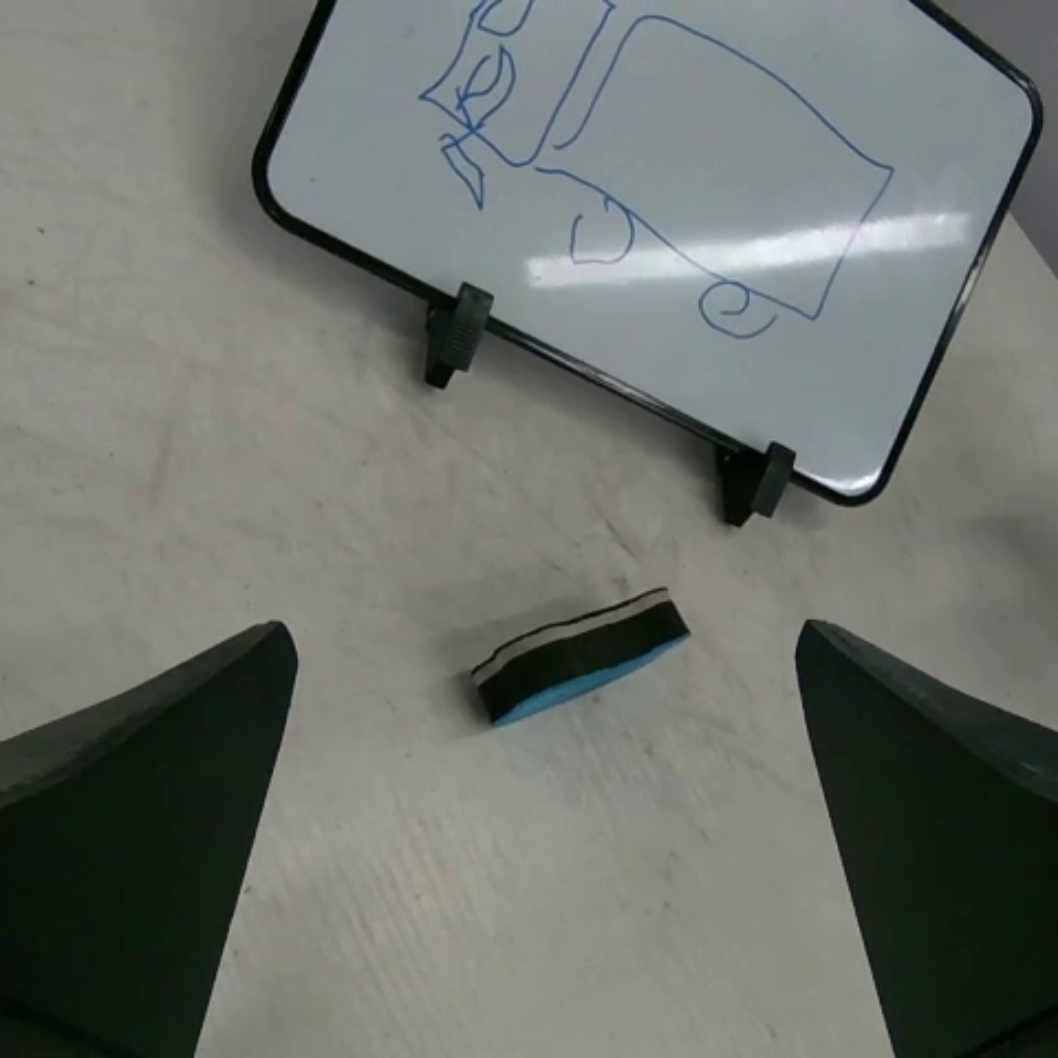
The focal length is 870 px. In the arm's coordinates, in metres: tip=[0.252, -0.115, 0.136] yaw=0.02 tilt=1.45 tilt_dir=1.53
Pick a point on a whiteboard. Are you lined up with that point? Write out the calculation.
Whiteboard: pixel (730, 208)
Going straight down, the gripper lands at: (344, 811)
Error right in the image ≈ 0.108 m
Error up in the image ≈ 0.236 m
Image right, in the arm's axes = (cos(yaw), sin(yaw)) = (cos(0.02), sin(0.02)) = (1.000, 0.020)
Image up, in the arm's axes = (-sin(yaw), cos(yaw)) = (-0.020, 1.000)
Move = error right × image right + error up × image up = 0.108 × (1.000, 0.020) + 0.236 × (-0.020, 1.000) = (0.103, 0.238) m
Target = tip + move = (0.252, -0.115) + (0.103, 0.238) = (0.355, 0.123) m
Distance to move = √(0.103² + 0.238²) = 0.259 m
Lined up (within 0.02 m)? 0.259 ≥ 0.02, so no
